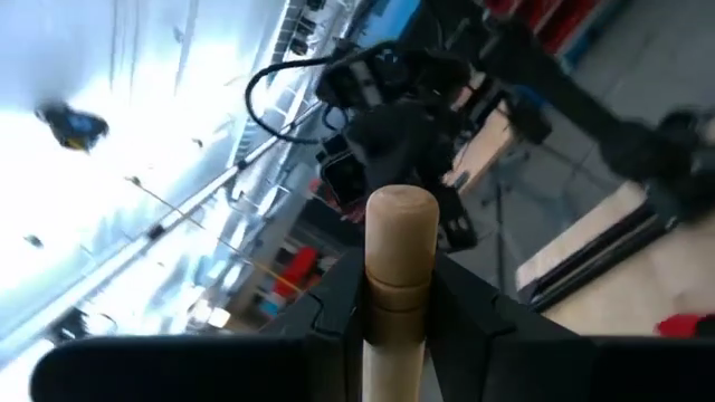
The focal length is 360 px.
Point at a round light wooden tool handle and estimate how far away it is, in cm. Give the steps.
Location: (403, 210)
Edge pixels: (369, 293), (428, 294)
Size in the image = √((428 − 369)² + (294 − 293)²) = 59 px
Physical size ≈ 1.4 cm
Distance from the camera = focal length × physical size ÷ size in the image = 360 × 1.4 ÷ 59 = 8.5 cm
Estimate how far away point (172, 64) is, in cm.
326.2
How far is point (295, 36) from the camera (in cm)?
473.5
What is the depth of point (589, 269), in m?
0.681
